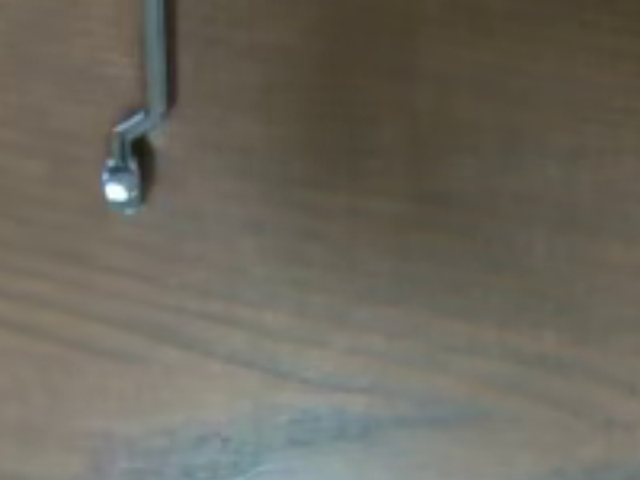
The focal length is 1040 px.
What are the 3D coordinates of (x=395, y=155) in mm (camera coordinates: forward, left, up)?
(278, -20, 22)

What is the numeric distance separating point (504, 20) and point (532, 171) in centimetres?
4.0

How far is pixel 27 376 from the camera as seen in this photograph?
0.283 m

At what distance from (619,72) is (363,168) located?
0.072 meters

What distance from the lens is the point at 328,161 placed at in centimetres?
28.0

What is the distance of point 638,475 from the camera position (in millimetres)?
267

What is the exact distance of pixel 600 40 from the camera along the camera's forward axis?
27.5cm

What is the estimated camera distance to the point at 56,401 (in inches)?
11.10

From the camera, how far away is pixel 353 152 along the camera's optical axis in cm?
27.9

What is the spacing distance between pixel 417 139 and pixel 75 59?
9.4cm

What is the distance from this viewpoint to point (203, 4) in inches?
11.23

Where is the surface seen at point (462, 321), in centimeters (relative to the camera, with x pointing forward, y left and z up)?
(27.4, -3.8, -2.2)

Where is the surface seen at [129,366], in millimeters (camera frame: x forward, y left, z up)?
(281, 51, -34)

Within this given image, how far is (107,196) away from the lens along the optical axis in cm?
28.2

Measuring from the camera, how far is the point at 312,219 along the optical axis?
279 millimetres

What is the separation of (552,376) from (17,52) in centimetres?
16.7

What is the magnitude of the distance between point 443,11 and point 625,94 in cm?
5.3

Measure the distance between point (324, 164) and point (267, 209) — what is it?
0.064ft
